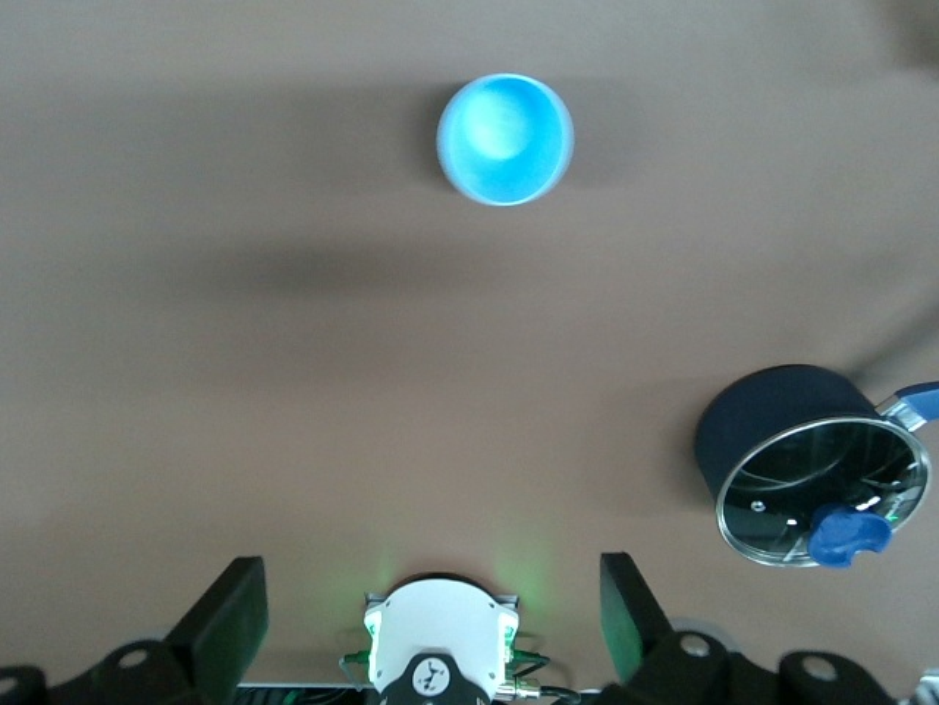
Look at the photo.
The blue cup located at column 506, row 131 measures 3.6 inches across.
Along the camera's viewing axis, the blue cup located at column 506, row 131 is 15.9 inches out.
